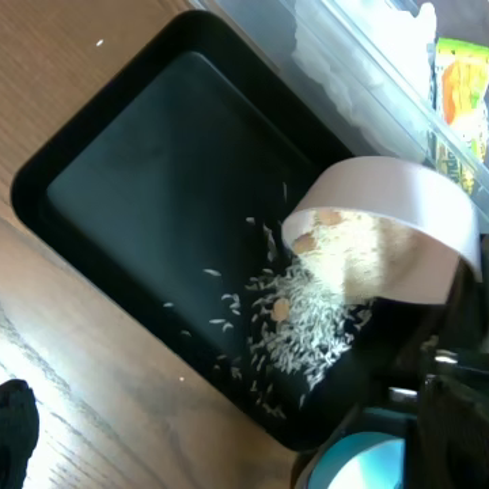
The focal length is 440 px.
Input: To line the hand up with the snack wrapper, how far left or right, and how far up or down?
A. 18 cm right; 5 cm down
B. 18 cm left; 5 cm down
C. 18 cm left; 5 cm up
D. 18 cm right; 5 cm up
Output: D
Input: Would the black tray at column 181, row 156 remain out ahead of the end effector after it moves 20 cm forward?
A. No
B. Yes
Output: B
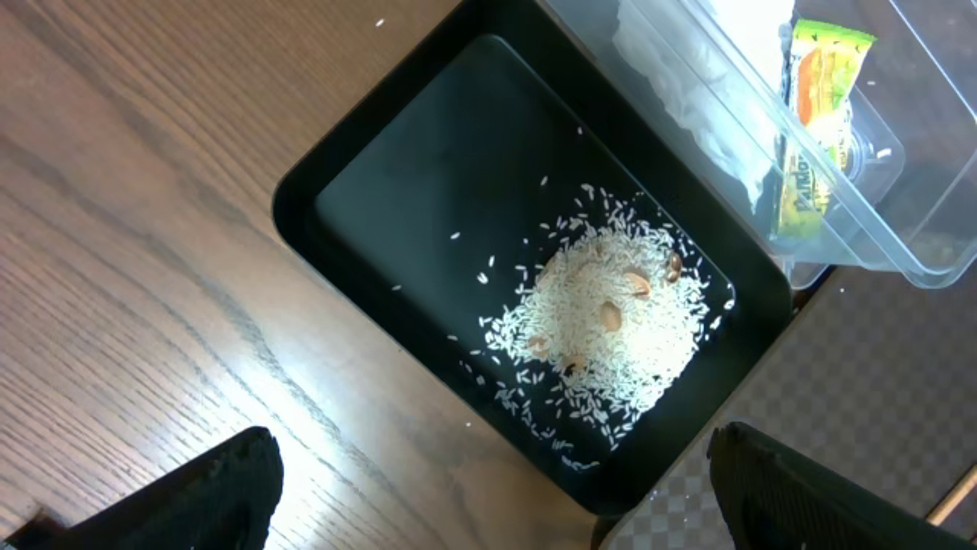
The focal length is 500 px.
Input: Would the black tray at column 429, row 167 remain out ahead of the end effector after it moves 30 cm forward?
A. No
B. Yes
Output: A
